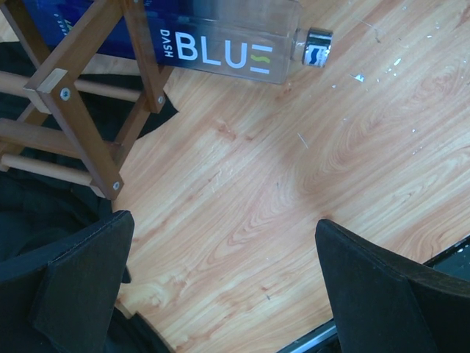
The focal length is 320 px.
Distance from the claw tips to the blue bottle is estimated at 19.2 cm.
